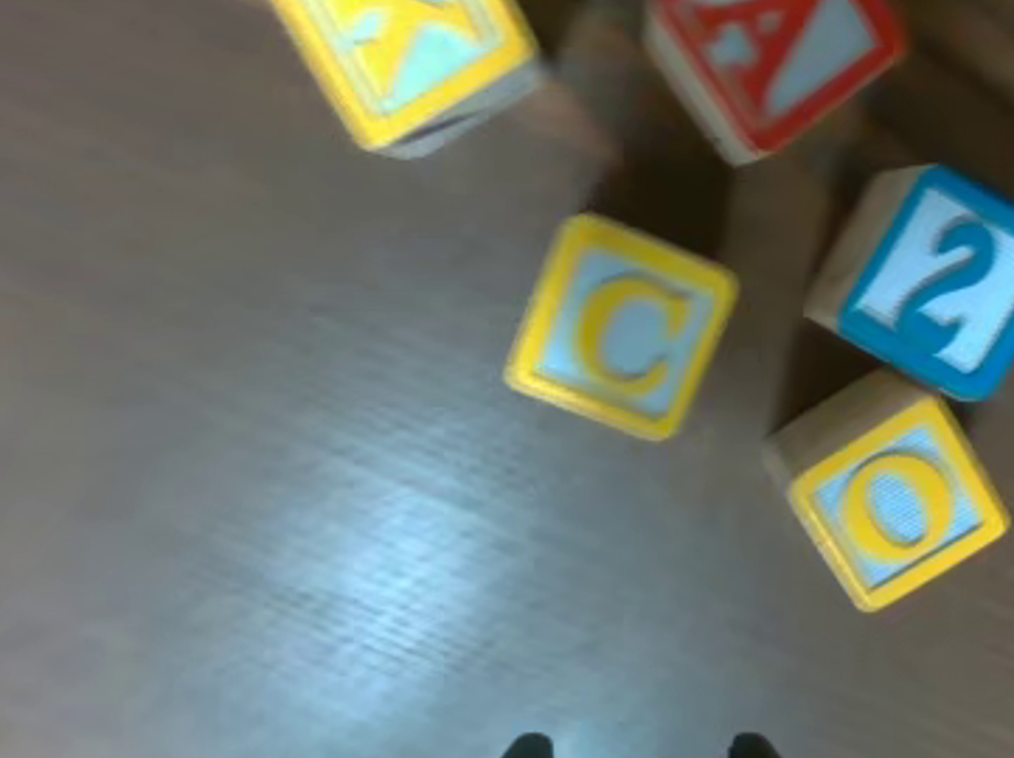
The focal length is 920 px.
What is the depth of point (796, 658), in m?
0.199
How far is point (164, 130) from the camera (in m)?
0.168
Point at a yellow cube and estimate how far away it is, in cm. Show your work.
Pixel: (633, 298)
Edge pixels: (586, 413), (657, 241)
Size in the image = √((657 − 586)² + (413 − 241)²) = 186 px
Physical size ≈ 3.0 cm
Distance = focal length × physical size ÷ size in the image = 920 × 3.0 ÷ 186 = 14.8 cm
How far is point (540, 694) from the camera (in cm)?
20.0
